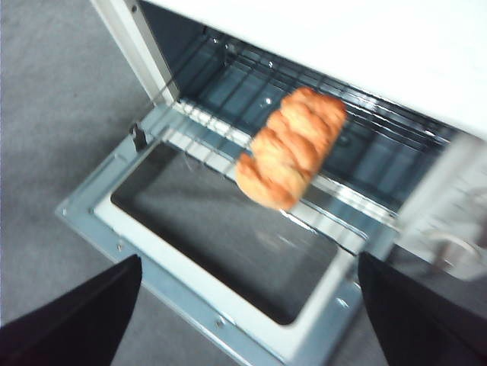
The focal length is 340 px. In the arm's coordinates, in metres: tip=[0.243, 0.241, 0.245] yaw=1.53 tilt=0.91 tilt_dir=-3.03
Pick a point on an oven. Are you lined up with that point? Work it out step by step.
Oven: at (262, 278)
Spot straight below the gripper: (289, 331)
Error right in the picture ≈ -0.026 m
Error up in the picture ≈ 0.053 m
Picture right, in the arm's axes = (cos(yaw), sin(yaw)) = (cos(1.53), sin(1.53)) = (0.041, 0.999)
Picture up, in the arm's axes = (-sin(yaw), cos(yaw)) = (-0.999, 0.041)
Move = error right · picture right + error up · picture up = -0.026 · (0.041, 0.999) + 0.053 · (-0.999, 0.041) = (-0.054, -0.024) m
Goal = tip + move = (0.243, 0.241) + (-0.054, -0.024) = (0.189, 0.217) m
Length of the move = √((-0.054)² + (-0.024)²) = 0.059 m
Lined up (within 0.02 m)? 0.059 ≥ 0.02, so no
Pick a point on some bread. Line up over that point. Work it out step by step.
Bread: at (290, 148)
Spot straight below the gripper: (289, 331)
Error right in the picture ≈ 0.013 m
Error up in the picture ≈ 0.118 m
Picture right, in the arm's axes = (cos(yaw), sin(yaw)) = (cos(1.53), sin(1.53)) = (0.041, 0.999)
Picture up, in the arm's axes = (-sin(yaw), cos(yaw)) = (-0.999, 0.041)
Move = error right · picture right + error up · picture up = 0.013 · (0.041, 0.999) + 0.118 · (-0.999, 0.041) = (-0.117, 0.018) m
Goal = tip + move = (0.243, 0.241) + (-0.117, 0.018) = (0.126, 0.259) m
Length of the move = √((-0.117)² + 0.018²) = 0.118 m
Lined up before the move (within 0.02 m)? 0.118 ≥ 0.02, so no
